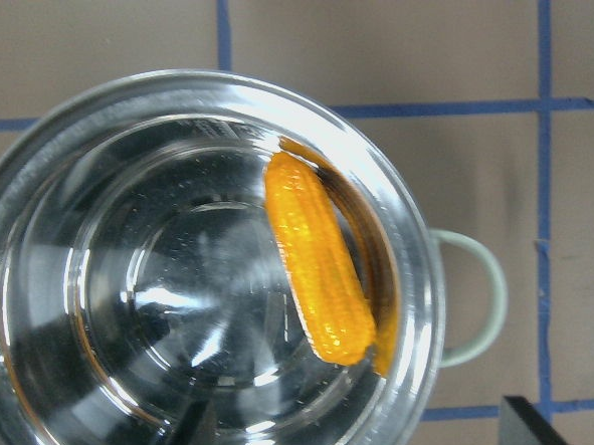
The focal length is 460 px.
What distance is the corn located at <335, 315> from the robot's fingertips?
10.6 centimeters in a straight line.
